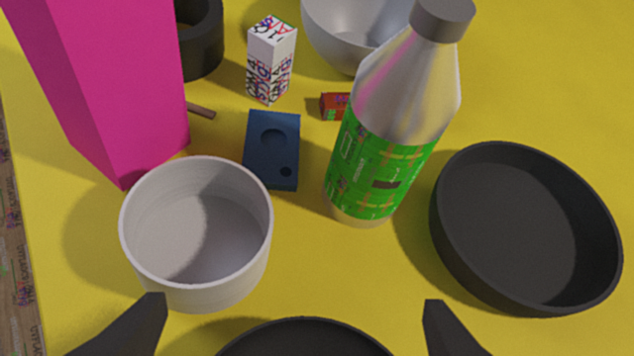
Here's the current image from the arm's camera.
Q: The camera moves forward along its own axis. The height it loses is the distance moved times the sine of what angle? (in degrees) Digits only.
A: 55
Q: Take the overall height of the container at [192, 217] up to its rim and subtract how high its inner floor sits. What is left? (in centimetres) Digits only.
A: 4.8
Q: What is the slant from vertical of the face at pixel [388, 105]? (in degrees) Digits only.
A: 27
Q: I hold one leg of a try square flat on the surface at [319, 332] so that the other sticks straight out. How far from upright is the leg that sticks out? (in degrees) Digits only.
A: 56
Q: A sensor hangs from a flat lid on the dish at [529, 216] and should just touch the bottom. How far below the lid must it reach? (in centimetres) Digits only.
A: 2.4
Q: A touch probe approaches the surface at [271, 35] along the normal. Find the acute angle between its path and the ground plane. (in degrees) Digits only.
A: 90
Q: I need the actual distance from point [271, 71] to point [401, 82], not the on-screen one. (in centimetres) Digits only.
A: 16.0
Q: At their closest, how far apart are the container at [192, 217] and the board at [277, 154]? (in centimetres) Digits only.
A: 1.3
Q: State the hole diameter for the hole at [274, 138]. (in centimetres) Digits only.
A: 2.3
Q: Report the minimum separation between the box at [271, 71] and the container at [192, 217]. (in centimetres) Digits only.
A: 10.3
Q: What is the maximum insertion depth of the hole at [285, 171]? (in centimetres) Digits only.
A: 0.7
